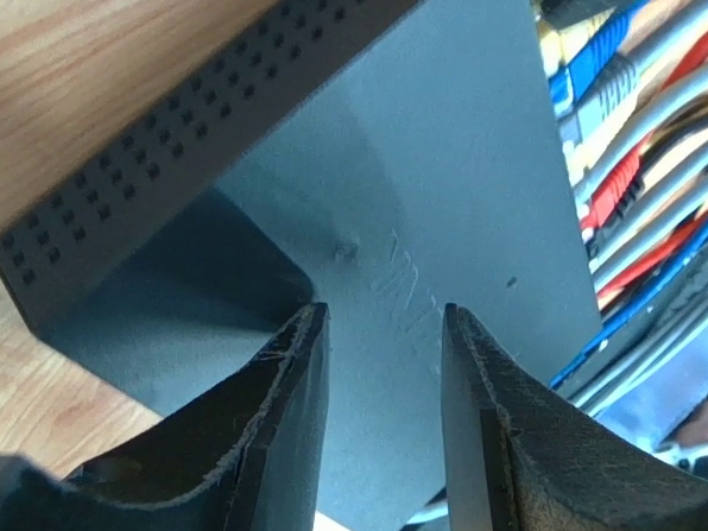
1. Tell me: point (653, 141) or point (392, 273), which is nearer the camera?
Point (392, 273)
2. What depth would a depth sensor at the camera report for point (196, 141)?
5 inches
3. Where along the depth axis is point (680, 480), counting from the camera?
3 inches
4. Depth of point (380, 448) from the viewer?
8 inches
5. Report the depth value at point (264, 257).
5 inches
